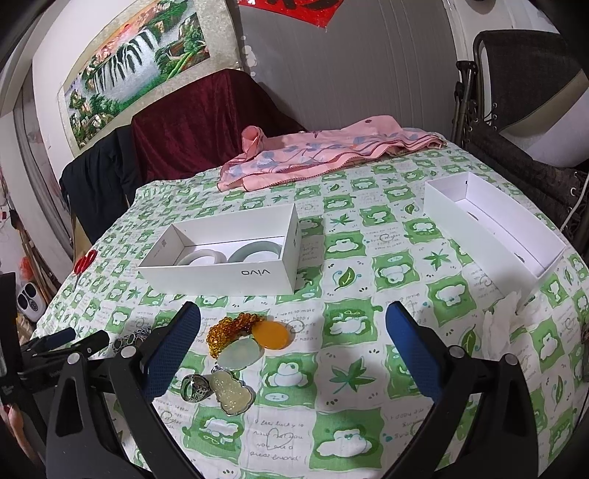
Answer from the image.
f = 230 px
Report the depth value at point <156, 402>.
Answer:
5.2 in.
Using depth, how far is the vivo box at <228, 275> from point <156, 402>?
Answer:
5.6 in.
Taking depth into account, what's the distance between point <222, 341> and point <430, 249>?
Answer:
8.7 in.
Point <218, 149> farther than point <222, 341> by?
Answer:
16.4 in.
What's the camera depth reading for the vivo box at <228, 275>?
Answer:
7.9 in.
